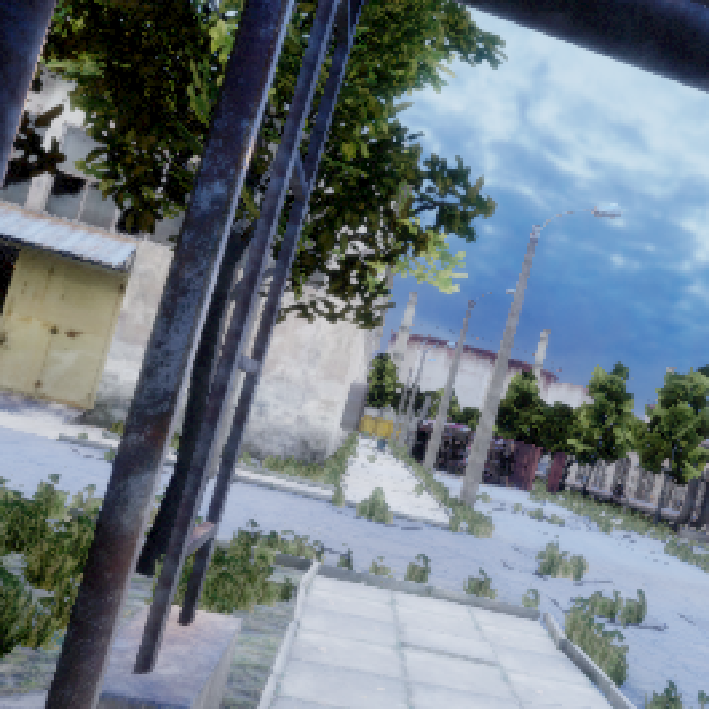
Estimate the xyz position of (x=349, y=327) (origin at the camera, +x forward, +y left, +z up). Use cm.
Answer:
(2620, -10, 71)

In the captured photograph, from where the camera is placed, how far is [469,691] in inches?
282

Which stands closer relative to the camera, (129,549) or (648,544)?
(129,549)

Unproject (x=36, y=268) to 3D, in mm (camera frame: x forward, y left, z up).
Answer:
(26462, 8279, 2209)

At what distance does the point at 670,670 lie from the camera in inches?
377

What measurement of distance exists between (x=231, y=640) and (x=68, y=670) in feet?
12.2

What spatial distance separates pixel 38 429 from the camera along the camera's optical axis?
21711mm

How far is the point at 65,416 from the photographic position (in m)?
25.1

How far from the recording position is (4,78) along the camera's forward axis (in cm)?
548

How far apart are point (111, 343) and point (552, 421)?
144ft

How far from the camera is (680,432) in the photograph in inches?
1648

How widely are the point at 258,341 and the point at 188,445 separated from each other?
164 inches

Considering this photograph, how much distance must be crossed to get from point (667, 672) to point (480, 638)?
2.36 meters

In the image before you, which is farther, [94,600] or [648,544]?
[648,544]

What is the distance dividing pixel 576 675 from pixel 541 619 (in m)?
2.76

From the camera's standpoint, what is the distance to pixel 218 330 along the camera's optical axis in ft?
31.0

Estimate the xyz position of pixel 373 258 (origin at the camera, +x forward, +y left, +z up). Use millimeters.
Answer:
(9800, -305, 1039)

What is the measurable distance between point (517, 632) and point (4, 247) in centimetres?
2151

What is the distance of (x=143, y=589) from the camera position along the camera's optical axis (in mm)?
8535

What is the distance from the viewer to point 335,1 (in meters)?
4.65
